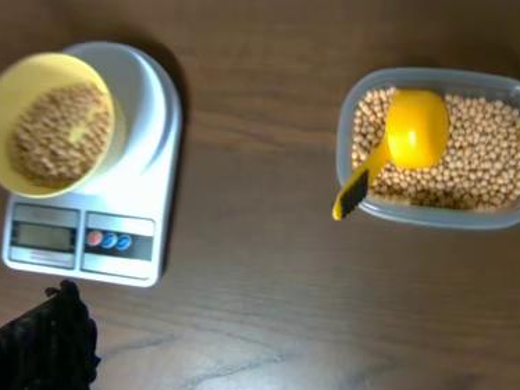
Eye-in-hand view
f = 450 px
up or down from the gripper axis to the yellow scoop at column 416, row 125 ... Down.
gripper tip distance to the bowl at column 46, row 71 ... 38.2 centimeters.
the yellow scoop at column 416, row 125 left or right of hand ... Right.
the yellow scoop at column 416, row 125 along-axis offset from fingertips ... 24.1 centimeters.
